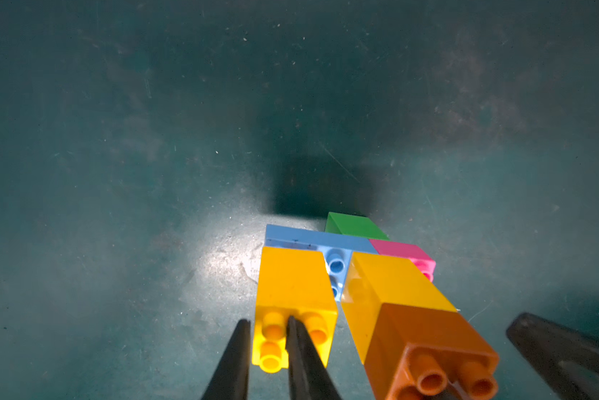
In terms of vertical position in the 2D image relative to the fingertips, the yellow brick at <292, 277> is further up.
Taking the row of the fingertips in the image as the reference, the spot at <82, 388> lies below it.
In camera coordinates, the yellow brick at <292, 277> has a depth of 10.6 cm.
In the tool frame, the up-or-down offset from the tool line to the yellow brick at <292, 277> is 1.2 cm up.
